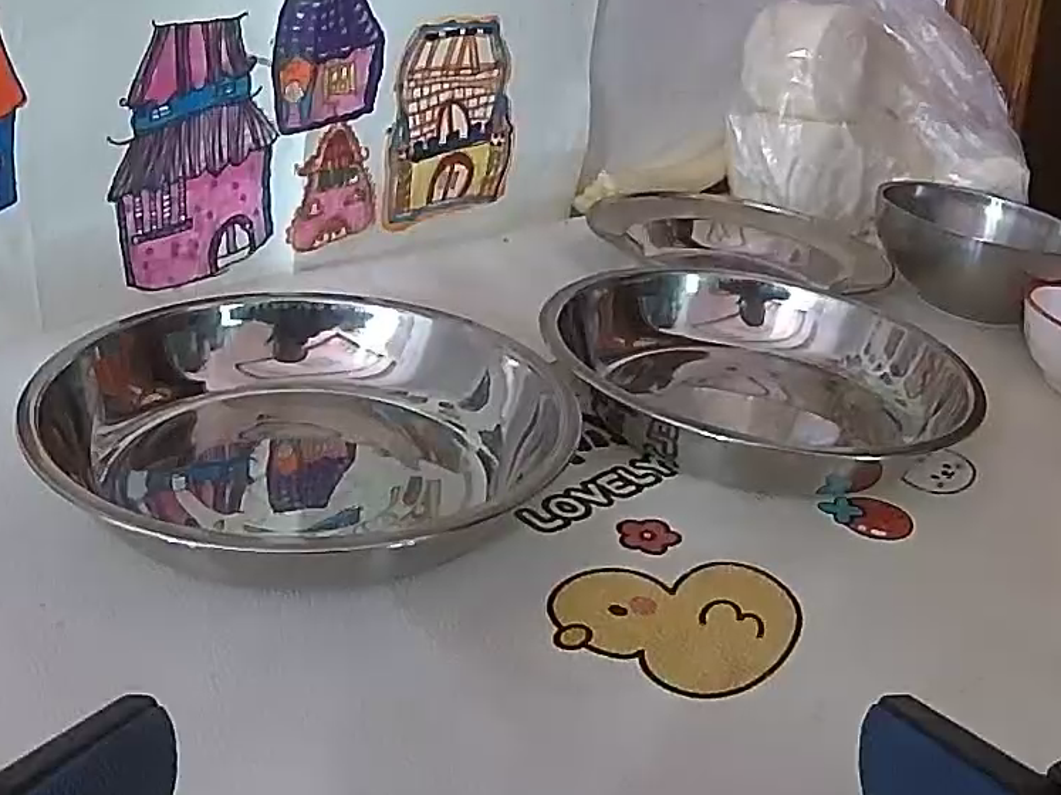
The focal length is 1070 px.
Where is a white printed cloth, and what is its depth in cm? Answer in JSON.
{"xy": [365, 794], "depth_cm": 21.2}
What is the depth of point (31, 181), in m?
0.36
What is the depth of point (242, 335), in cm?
34.1
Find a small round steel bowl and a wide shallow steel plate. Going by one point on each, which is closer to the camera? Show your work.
Small round steel bowl: pixel (983, 247), depth ≈ 48.2 cm
Wide shallow steel plate: pixel (297, 432), depth ≈ 33.1 cm
Comparison: 33.1 < 48.2
Closer: wide shallow steel plate
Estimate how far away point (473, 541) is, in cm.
29.6
